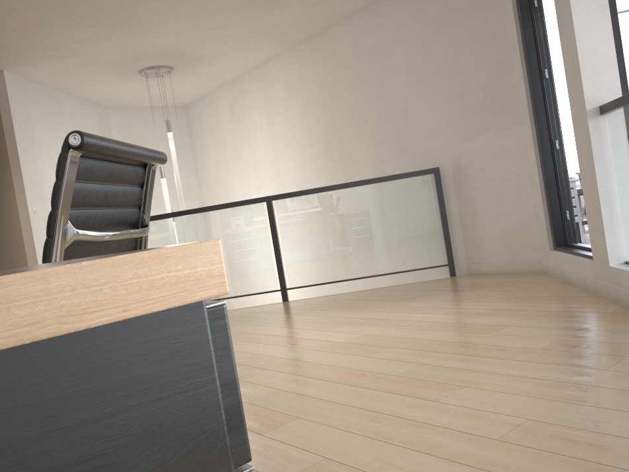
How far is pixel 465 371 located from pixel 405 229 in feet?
9.66

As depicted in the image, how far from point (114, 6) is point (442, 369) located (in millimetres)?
3951

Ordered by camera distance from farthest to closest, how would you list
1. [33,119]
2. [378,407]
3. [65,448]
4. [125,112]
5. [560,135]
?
[125,112] → [33,119] → [560,135] → [378,407] → [65,448]

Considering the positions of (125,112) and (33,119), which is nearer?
(33,119)

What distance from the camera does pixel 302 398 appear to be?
8.07 ft

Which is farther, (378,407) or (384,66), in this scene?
(384,66)

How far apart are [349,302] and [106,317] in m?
4.49

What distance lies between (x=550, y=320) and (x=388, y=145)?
305 cm

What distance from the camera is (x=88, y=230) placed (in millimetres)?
1286

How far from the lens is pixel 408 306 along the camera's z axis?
13.8 ft

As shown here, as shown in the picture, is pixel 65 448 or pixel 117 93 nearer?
pixel 65 448

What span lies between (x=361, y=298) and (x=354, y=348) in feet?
5.59

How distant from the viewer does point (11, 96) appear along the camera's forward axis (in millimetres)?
5900

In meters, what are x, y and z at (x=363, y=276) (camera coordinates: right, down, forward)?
(0.45, 0.37, 5.40)

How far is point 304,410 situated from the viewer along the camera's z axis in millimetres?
2305

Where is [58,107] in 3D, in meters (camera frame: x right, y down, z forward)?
(-2.99, -1.50, 6.79)

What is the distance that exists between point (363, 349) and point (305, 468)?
140 cm

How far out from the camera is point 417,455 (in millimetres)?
1735

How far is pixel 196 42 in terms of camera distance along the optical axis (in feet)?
19.6

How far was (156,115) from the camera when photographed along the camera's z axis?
853 cm

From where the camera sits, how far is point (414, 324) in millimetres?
3554

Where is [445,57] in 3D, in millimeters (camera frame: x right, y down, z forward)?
(1154, -1568, 5119)

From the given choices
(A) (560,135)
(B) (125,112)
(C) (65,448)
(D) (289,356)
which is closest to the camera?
(C) (65,448)
